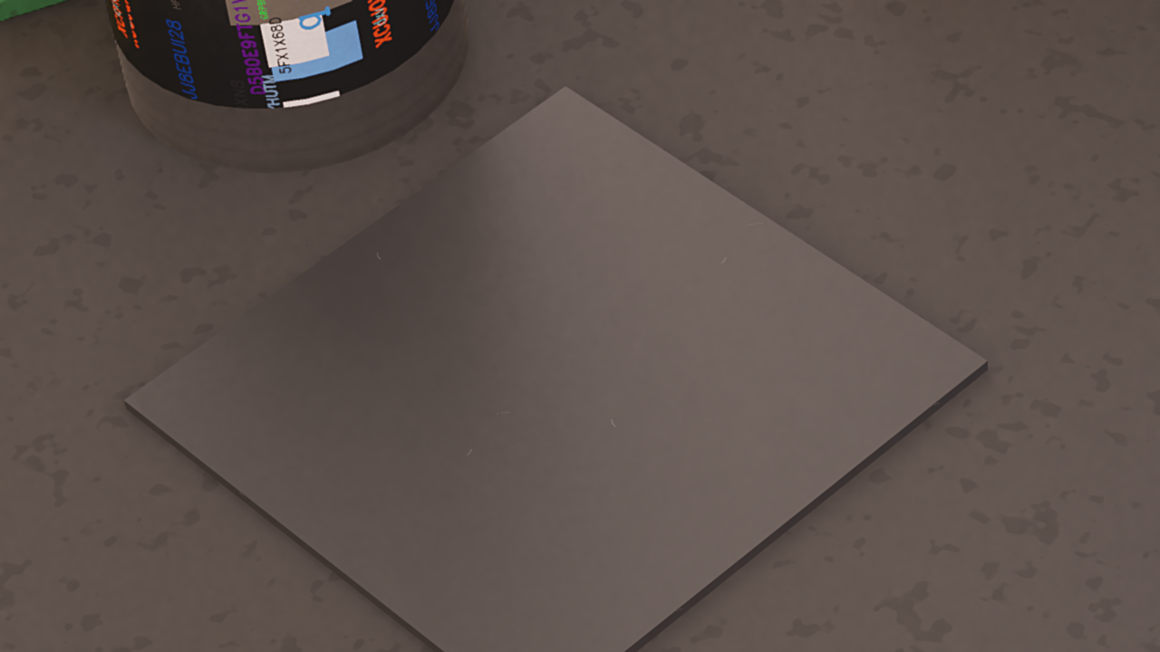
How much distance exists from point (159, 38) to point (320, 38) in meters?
0.028

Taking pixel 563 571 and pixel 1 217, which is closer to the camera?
pixel 563 571

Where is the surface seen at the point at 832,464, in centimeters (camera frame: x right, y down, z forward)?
(3.9, 2.1, 62.0)

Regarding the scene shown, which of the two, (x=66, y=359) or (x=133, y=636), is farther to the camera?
(x=66, y=359)

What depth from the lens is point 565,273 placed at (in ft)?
2.148

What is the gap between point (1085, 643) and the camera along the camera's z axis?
23.36 inches

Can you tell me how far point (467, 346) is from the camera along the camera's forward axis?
645 millimetres

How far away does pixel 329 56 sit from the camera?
664 mm

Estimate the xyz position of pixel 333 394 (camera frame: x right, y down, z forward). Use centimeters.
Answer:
(-3.9, 1.1, 64.1)

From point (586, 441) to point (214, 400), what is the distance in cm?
6.2

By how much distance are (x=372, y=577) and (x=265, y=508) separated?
2.3 centimetres

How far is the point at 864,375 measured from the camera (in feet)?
2.075

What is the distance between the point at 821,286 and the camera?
64.7 centimetres

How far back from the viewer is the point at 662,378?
0.636 m

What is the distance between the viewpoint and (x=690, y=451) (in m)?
0.625

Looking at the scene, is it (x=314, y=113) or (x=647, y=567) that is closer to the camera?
(x=647, y=567)

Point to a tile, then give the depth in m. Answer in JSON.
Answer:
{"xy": [555, 392], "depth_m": 0.636}
